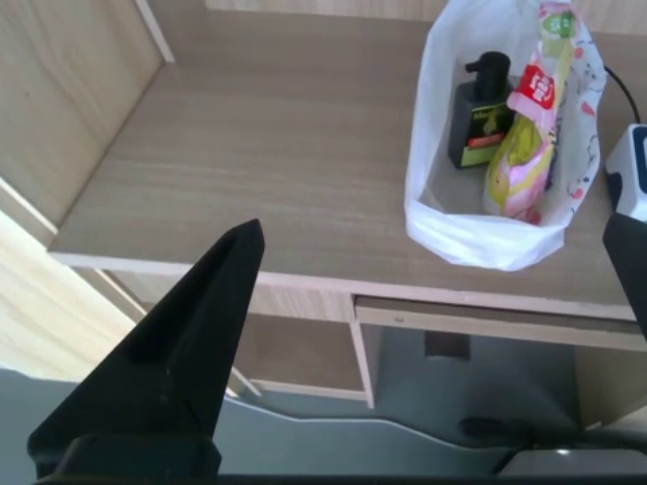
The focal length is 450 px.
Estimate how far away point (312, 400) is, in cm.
103.7
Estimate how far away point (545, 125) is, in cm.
33.9
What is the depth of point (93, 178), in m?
0.503
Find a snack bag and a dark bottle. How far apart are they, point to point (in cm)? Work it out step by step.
Snack bag: at (518, 170), depth: about 37.9 cm
Dark bottle: at (481, 119), depth: about 44.9 cm
Difference across the image: about 6.7 cm
Depth difference = 44.9 - 37.9 = 7.0 cm
Straight-line distance = sqrt(difference across the image^2 + depth difference^2) = sqrt(6.7^2 + 7.0^2) = 9.7 cm
